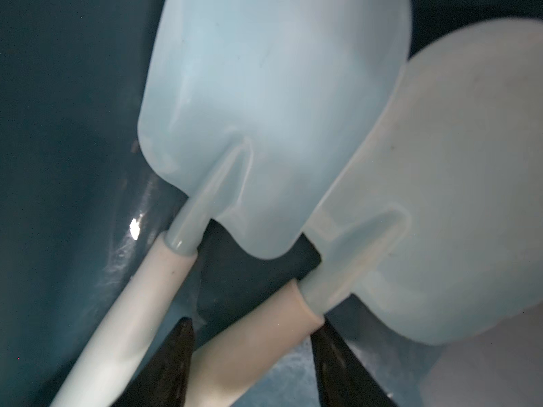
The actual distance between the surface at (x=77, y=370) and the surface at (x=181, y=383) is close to forty millimetres.
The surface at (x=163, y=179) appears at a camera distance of eighty-nine millimetres.
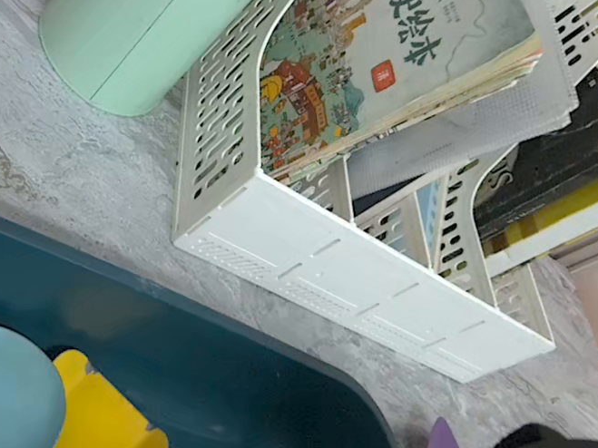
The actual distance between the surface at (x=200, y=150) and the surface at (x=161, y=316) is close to one hundred fifty-five millimetres.
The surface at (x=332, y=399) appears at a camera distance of three hundred fifty-eight millimetres.
